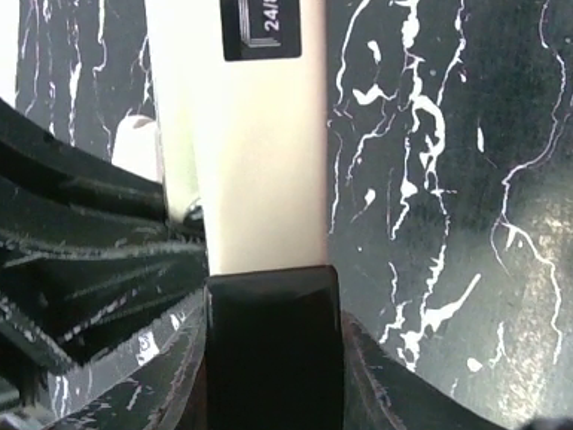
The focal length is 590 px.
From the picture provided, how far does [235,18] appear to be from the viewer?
0.112 m

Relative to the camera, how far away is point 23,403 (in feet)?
0.603

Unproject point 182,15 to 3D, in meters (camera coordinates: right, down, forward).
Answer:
(-0.019, -0.037, 0.110)

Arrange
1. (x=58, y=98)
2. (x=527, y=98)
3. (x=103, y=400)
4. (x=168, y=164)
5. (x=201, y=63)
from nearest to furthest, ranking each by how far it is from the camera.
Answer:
1. (x=103, y=400)
2. (x=201, y=63)
3. (x=168, y=164)
4. (x=527, y=98)
5. (x=58, y=98)

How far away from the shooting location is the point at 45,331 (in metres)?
0.178

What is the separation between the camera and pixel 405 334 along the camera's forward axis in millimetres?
270

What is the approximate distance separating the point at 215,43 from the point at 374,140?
0.580ft

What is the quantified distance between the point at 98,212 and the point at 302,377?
0.101 m

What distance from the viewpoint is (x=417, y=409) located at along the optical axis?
8.3 cm

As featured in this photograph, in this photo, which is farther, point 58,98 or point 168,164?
point 58,98

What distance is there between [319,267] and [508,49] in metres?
0.155

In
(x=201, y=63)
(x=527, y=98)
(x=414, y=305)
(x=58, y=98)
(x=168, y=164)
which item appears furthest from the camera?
(x=58, y=98)

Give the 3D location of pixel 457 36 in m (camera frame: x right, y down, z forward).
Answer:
(0.072, -0.075, 0.251)

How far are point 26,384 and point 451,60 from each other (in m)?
0.208

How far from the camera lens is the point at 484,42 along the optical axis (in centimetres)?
24.3

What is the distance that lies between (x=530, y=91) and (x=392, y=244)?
0.291 feet

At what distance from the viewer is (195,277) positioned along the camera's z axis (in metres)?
0.207

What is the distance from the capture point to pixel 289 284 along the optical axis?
0.127m

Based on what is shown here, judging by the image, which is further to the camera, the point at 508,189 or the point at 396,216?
the point at 396,216

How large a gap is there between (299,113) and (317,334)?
0.048 metres

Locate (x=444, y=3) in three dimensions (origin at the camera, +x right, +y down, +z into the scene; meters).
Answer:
(0.068, -0.090, 0.255)

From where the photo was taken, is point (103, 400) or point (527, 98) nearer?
point (103, 400)

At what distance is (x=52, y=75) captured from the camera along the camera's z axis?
1.632 ft
